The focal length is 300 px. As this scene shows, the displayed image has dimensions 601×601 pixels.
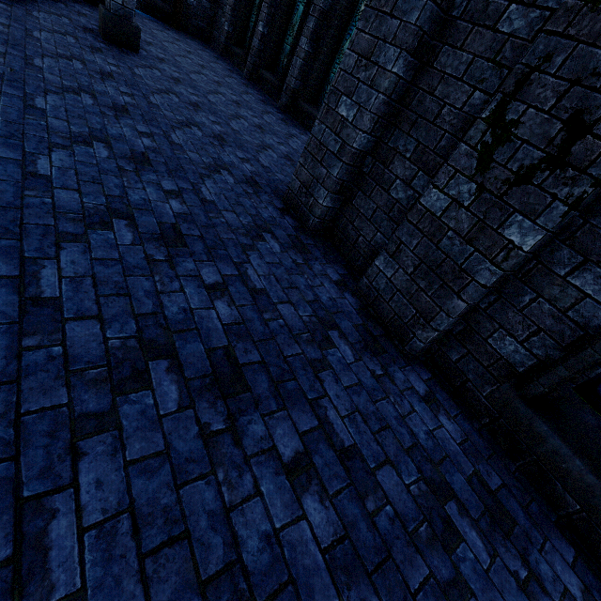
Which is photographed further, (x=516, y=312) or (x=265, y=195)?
(x=265, y=195)

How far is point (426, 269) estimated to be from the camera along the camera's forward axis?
9.11 feet

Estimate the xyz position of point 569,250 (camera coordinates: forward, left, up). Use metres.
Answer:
(2.21, -1.98, 0.37)

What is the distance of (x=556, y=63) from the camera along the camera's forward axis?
6.53 ft

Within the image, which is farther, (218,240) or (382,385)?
(218,240)

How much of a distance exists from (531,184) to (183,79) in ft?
26.2

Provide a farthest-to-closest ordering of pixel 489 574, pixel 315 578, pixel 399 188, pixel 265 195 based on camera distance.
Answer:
1. pixel 265 195
2. pixel 399 188
3. pixel 489 574
4. pixel 315 578

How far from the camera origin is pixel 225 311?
239 cm

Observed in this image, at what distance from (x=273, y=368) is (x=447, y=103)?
290 centimetres

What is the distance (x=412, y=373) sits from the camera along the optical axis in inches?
112

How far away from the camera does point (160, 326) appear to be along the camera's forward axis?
2035 millimetres

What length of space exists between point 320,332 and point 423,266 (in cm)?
114

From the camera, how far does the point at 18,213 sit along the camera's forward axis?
2.20 m

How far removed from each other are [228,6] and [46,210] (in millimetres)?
14536

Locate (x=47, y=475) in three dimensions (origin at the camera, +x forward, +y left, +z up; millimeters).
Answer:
(1278, 1077, -745)

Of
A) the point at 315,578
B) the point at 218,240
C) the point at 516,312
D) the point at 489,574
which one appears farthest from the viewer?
the point at 218,240

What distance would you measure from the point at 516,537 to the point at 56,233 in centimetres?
391

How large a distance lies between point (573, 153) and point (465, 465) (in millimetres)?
2312

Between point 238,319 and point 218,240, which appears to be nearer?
point 238,319

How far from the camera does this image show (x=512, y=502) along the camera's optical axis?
2254 millimetres

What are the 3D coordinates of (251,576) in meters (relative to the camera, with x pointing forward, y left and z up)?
(1.33, 0.22, -1.22)

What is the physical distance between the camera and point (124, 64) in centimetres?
594

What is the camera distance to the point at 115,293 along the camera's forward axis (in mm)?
2072
